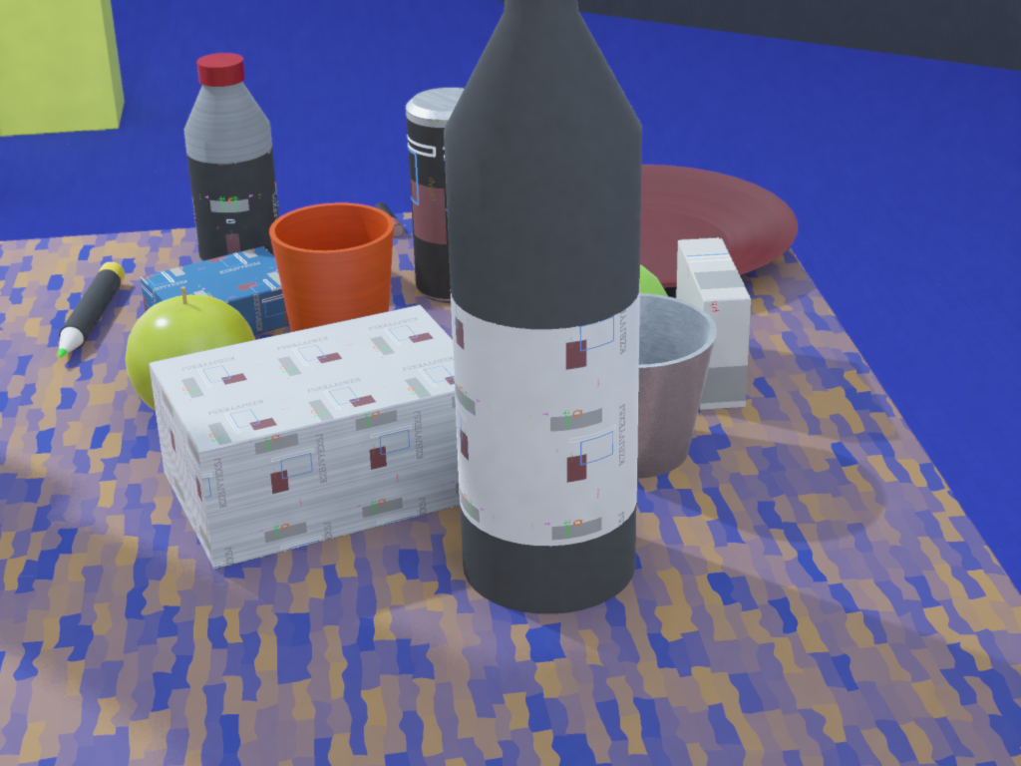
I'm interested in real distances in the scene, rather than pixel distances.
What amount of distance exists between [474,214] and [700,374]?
0.218m

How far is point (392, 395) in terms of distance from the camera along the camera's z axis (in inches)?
34.56

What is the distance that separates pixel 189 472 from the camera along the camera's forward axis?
87.0 cm

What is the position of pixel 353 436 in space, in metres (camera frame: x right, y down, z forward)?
(-0.080, 0.027, 0.866)

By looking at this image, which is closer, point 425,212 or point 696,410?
point 696,410

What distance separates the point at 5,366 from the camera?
106.8cm

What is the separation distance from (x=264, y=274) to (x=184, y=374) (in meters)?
0.218

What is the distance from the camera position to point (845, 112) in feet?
13.359

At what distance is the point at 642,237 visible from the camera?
120.9 cm

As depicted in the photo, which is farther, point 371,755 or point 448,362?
point 448,362

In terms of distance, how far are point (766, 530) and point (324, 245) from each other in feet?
1.079

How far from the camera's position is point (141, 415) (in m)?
1.009

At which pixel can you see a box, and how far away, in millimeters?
(310, 433), 855 millimeters

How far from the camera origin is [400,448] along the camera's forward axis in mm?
881

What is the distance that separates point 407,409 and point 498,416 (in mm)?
102

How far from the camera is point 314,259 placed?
96.9 cm

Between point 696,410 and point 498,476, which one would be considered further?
point 696,410

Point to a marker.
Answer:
(90, 307)

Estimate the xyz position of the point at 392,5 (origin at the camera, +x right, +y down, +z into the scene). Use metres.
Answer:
(-0.343, -1.096, 4.946)
